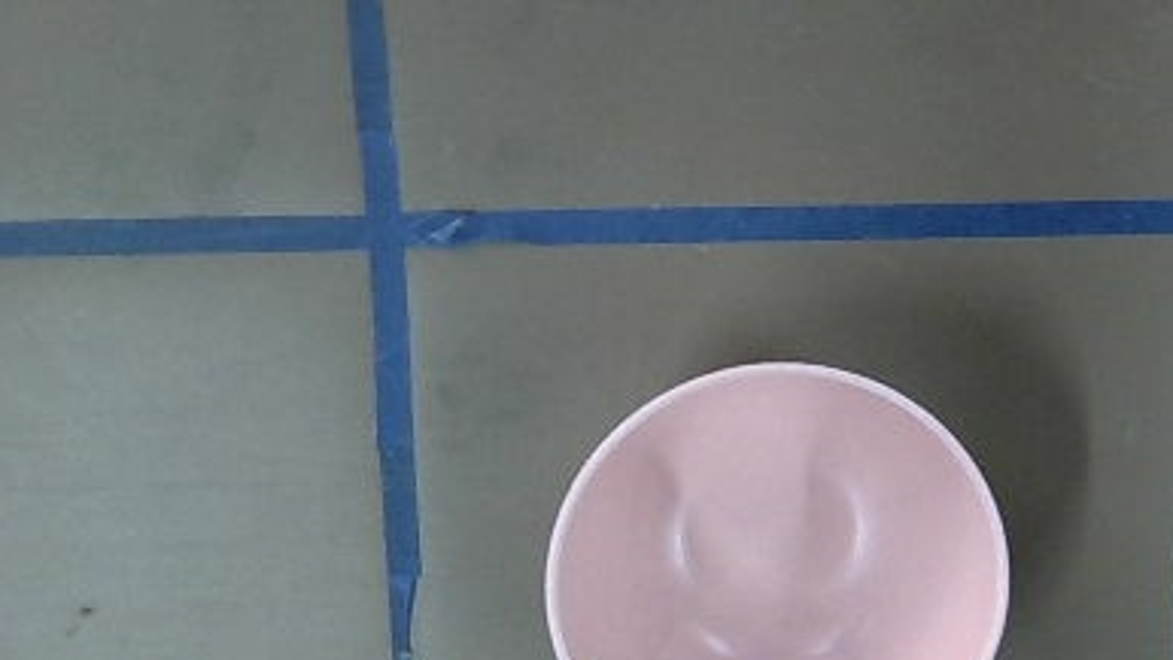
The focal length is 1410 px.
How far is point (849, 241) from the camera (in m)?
0.397
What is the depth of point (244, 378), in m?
0.396
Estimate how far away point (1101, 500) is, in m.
0.419
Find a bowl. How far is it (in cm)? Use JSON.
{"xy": [779, 573], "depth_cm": 41.6}
